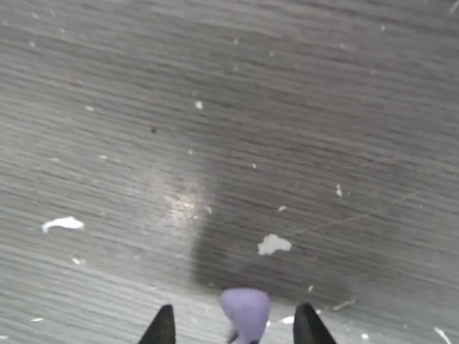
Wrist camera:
how far the pale purple earbud located at (x=245, y=304) from gripper fingers
Answer in cm. Leave out the unit. 1.1
